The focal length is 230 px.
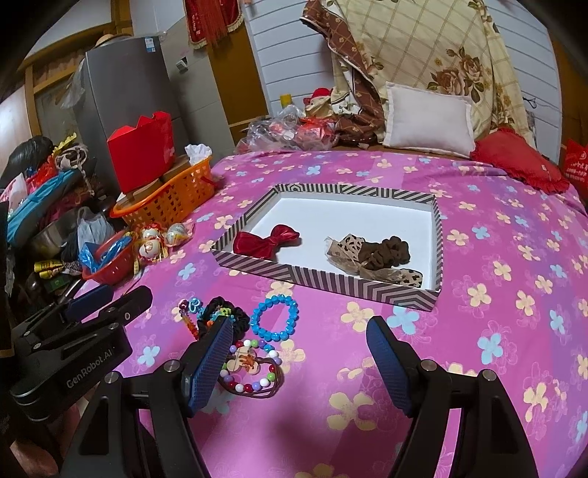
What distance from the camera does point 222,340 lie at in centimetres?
9.7

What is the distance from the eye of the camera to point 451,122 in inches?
24.93

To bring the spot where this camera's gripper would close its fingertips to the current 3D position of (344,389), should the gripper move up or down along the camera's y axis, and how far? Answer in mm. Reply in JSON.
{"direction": "down", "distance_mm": 84}

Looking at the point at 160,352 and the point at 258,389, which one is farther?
the point at 160,352

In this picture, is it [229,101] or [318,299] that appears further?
[229,101]

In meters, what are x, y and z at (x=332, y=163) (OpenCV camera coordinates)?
(0.106, -0.286, 0.612)

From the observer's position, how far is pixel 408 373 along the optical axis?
65 millimetres

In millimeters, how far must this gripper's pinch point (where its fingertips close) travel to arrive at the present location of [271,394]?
114

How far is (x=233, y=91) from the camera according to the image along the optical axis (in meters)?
1.094

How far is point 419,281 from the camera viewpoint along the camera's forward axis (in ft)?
0.813

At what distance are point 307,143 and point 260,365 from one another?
845mm

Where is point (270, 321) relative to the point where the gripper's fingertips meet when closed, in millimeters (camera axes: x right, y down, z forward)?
(-32, 35, 135)

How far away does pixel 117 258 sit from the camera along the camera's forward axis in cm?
35.5

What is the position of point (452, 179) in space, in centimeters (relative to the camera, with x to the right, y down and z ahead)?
(38.8, -20.3, 43.6)

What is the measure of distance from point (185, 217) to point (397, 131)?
851 millimetres

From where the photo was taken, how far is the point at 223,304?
0.885 feet

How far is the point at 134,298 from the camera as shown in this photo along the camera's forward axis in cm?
13.3

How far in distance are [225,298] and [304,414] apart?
19.1 cm

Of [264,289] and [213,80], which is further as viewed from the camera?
[213,80]

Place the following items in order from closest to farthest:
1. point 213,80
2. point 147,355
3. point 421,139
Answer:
point 147,355
point 421,139
point 213,80

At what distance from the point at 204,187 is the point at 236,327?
0.481 metres

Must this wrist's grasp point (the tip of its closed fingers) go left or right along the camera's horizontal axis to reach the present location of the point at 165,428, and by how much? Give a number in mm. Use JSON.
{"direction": "left", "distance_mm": 38}

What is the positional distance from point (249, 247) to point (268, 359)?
0.179m

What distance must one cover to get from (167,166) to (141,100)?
97.8cm

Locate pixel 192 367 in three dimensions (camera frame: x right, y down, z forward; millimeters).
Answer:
(-39, 39, 71)

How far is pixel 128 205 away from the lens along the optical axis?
46.0 cm

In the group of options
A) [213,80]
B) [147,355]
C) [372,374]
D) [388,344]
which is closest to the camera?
[388,344]
